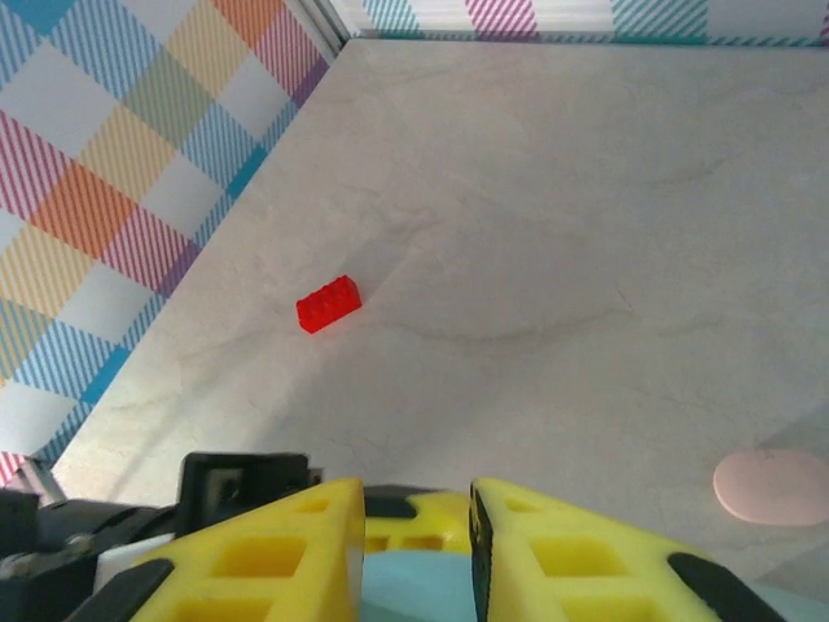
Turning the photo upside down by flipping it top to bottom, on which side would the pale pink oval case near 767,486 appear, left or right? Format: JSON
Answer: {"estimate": "right"}
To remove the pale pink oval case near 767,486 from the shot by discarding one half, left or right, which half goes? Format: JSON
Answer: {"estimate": "right"}
